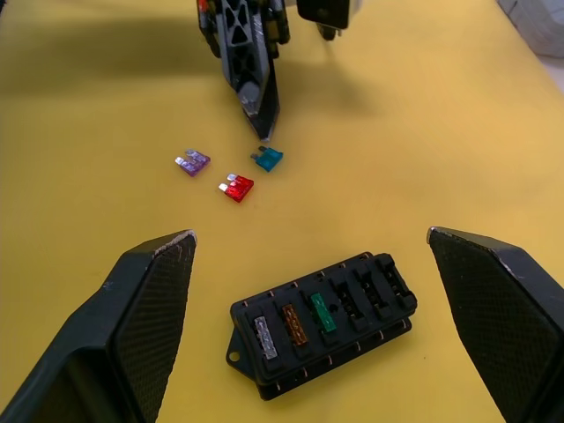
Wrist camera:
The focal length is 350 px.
If you measured straight from the spot at (x=244, y=126) to the green fuse @ (x=322, y=313) with a ruler, what would you get (millimetres)?
151mm.
If you measured straight from the spot at (x=117, y=277) to the spot at (x=218, y=145) with a ruler, what would you get (millimetres)?
190mm.
If you measured straight from the spot at (x=249, y=311) to the spot at (x=201, y=144) with a ruler, what would you get (millimetres)?
128mm.
If you measured straight from the spot at (x=404, y=310) to the spot at (x=115, y=286) with a ruler, what would you get (millimetres)?
158mm.
distance camera the green fuse @ (x=322, y=313)
(in millimetres)
175mm.
Need the farther of the spot at (x=244, y=126) and the spot at (x=117, y=277) from the camera.
The spot at (x=244, y=126).
Camera distance of the spot at (x=201, y=144) (millimetres)?
246mm.
How much farther from the viewer is the spot at (x=218, y=145) than the spot at (x=115, y=286) (millimetres)?
182mm.
